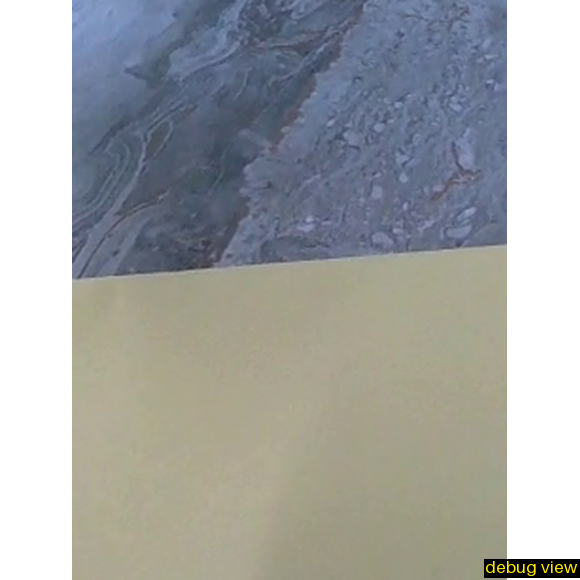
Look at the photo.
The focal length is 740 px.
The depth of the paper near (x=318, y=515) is 13 cm.
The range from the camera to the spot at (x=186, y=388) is 15 cm.
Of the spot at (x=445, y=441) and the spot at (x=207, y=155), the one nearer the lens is the spot at (x=445, y=441).
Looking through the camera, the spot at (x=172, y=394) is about 15 cm away.
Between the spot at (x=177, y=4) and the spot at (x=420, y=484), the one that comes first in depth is the spot at (x=420, y=484).
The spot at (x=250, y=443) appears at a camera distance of 14 cm.
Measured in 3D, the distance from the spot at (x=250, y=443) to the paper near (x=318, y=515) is 2 cm.
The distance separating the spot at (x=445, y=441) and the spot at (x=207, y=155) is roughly 11 cm.
